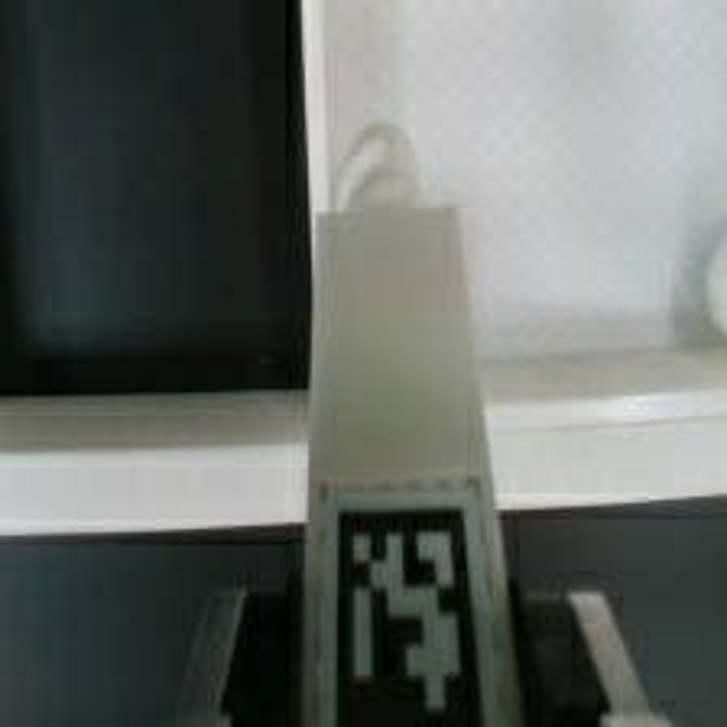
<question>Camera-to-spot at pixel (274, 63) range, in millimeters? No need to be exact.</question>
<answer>~198 millimeters</answer>
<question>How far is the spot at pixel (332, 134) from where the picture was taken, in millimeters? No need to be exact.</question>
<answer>~202 millimeters</answer>
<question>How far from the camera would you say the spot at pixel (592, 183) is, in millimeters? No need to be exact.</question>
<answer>~212 millimeters</answer>
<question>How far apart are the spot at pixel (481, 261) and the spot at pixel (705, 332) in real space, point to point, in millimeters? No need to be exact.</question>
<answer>~104 millimeters</answer>
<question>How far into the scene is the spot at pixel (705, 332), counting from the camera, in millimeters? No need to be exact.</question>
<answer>~228 millimeters</answer>
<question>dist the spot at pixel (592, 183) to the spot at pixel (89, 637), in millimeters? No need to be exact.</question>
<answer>~255 millimeters</answer>
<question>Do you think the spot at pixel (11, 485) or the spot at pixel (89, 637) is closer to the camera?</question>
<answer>the spot at pixel (11, 485)</answer>
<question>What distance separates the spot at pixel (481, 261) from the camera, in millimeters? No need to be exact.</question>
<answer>~215 millimeters</answer>
